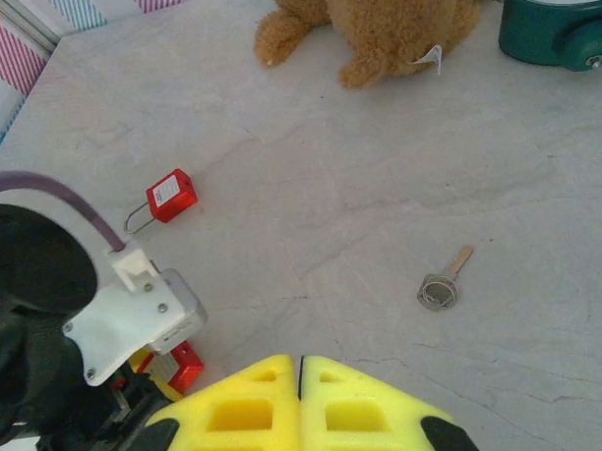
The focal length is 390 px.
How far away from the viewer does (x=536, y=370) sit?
9.03 inches

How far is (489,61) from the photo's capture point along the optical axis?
0.331 meters

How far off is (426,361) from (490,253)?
86mm

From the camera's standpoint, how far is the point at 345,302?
11.52 inches

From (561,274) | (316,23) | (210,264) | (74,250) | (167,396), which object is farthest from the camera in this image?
(316,23)

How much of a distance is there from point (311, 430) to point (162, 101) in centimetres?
51.6

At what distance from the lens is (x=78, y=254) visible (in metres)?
0.180

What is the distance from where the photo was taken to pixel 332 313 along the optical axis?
293 millimetres

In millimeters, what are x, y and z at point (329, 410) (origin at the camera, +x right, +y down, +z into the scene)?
(5, 33, 68)

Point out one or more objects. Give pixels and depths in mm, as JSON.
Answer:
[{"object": "small silvery key", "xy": [444, 285], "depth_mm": 267}]

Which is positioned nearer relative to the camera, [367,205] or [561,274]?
[561,274]

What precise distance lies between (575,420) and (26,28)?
95.7cm

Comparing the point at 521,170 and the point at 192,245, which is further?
the point at 192,245

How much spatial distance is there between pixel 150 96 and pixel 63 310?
0.430m

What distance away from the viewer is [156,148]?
0.465 metres

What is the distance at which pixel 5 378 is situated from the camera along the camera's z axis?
0.551 ft

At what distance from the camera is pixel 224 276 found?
1.136ft

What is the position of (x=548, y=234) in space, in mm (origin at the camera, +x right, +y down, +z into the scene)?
(164, 6, 258)
